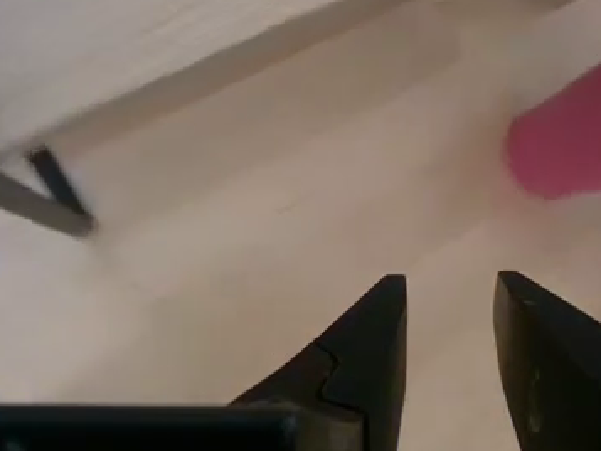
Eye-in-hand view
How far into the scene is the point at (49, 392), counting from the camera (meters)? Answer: 0.284m
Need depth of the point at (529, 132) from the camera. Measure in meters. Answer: 0.310m
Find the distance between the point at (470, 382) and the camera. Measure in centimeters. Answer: 31.6cm
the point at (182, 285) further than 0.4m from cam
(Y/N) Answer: N
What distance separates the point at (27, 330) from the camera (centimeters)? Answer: 28.4cm
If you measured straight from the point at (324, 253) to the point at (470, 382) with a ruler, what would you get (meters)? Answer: 0.117m
